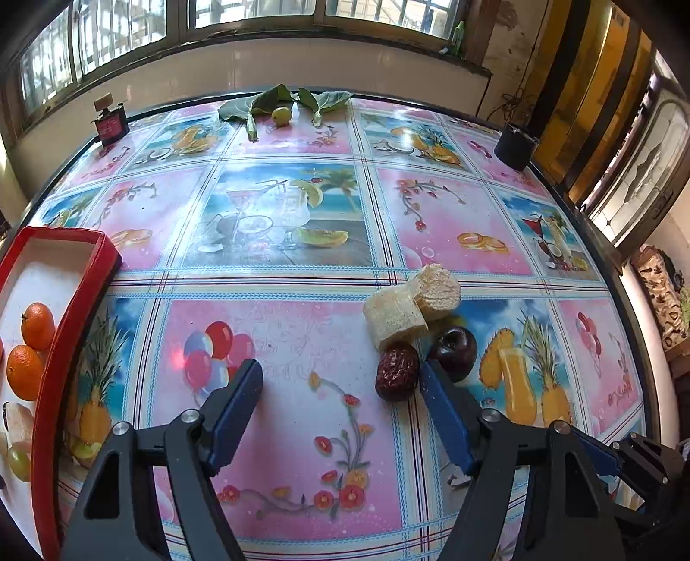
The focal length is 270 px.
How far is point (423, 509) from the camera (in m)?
0.088
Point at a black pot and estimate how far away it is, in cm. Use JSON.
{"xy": [515, 147], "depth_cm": 27.0}
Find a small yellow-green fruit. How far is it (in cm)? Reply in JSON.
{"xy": [281, 115], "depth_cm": 24.8}
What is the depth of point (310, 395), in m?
0.115
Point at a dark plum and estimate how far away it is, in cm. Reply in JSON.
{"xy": [453, 352], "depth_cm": 11.3}
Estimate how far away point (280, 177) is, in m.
0.199
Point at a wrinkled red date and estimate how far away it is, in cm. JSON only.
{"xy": [397, 376], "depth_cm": 10.9}
